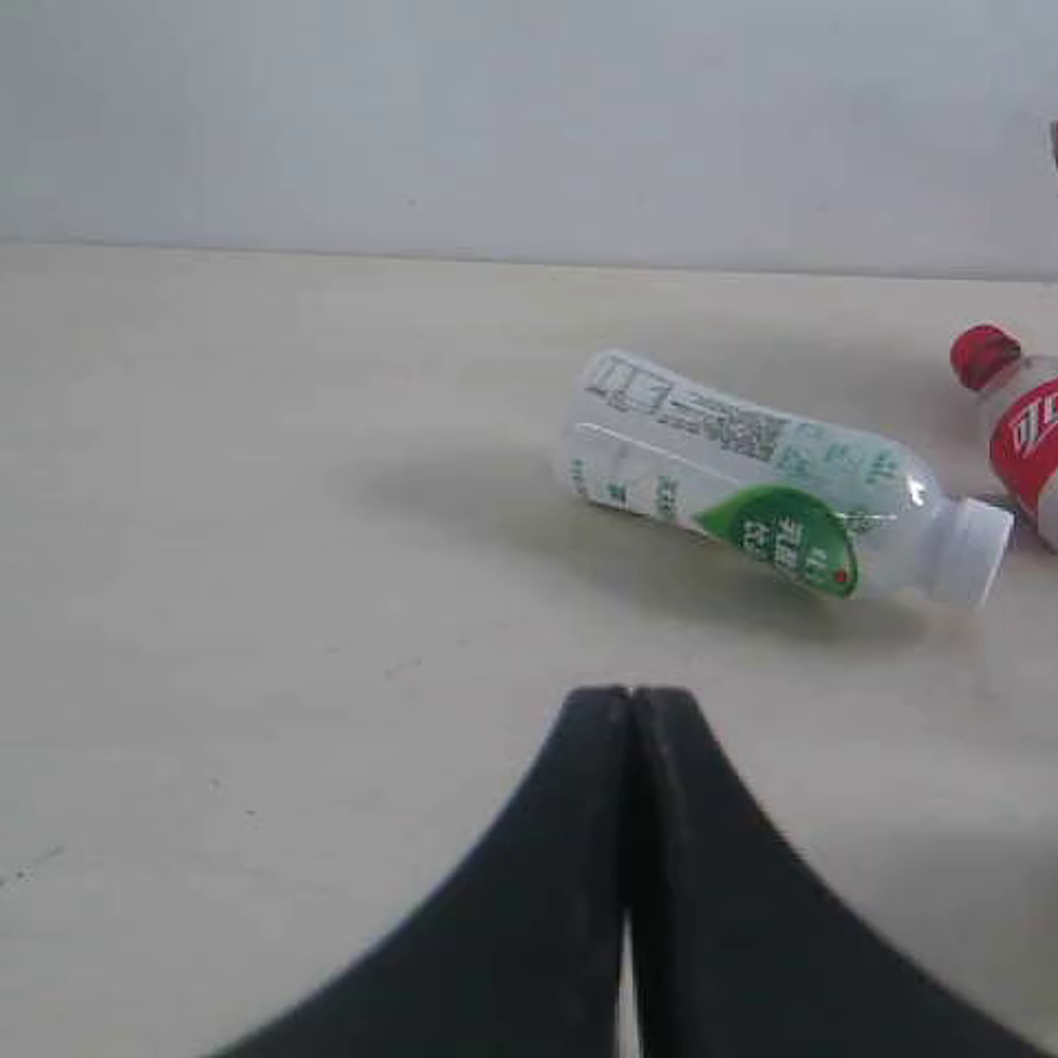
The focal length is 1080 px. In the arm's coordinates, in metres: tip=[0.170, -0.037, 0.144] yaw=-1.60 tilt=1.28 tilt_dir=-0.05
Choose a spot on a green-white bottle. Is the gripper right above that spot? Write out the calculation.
Green-white bottle: at (776, 503)
Going straight down, the gripper lands: below the picture
Gap right in the picture ≈ 0.065 m
Gap up in the picture ≈ 0.237 m
Picture right, in the arm's axes = (cos(yaw), sin(yaw)) = (cos(-1.60), sin(-1.60)) = (-0.029, -1.000)
Picture up, in the arm's axes = (-sin(yaw), cos(yaw)) = (1.000, -0.029)
Move = gap right × picture right + gap up × picture up = 0.065 × (-0.029, -1.000) + 0.237 × (1.000, -0.029) = (0.235, -0.072) m
Target = tip + move = (0.170, -0.037) + (0.235, -0.072) = (0.405, -0.109) m
Distance to move = √(0.235² + (-0.072)²) = 0.246 m
Lined up (within 0.02 m)? 0.246 ≥ 0.02, so no
